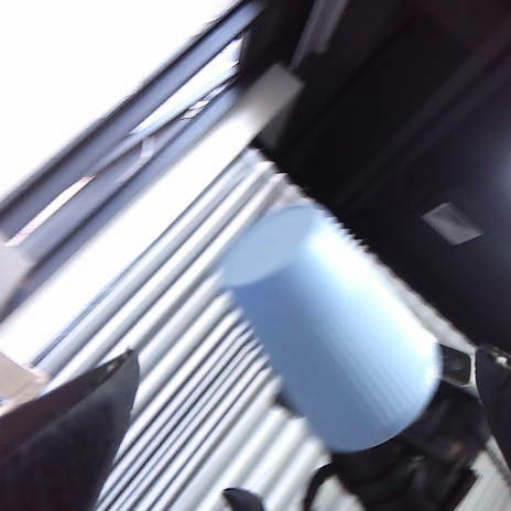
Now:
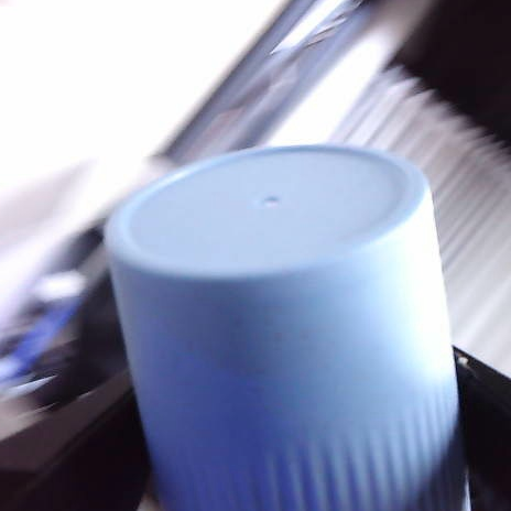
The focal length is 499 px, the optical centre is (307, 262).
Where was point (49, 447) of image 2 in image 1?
on the gripper
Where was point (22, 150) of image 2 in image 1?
out of view
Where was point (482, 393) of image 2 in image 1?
on the gripper
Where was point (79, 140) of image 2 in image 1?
out of view
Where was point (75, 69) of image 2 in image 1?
out of view
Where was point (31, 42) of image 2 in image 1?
out of view
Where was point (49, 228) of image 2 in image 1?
out of view
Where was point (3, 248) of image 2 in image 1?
out of view
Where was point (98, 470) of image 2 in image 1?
on the gripper
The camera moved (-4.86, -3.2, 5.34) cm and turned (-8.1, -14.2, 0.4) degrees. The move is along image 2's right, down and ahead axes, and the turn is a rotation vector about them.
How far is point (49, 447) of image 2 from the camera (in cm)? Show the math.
In image 1: it moves with the camera, so can't triangulate
Depth: about 8.3 cm
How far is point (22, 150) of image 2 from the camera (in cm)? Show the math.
In image 1: out of view, so can't triangulate
Depth: about 90.7 cm
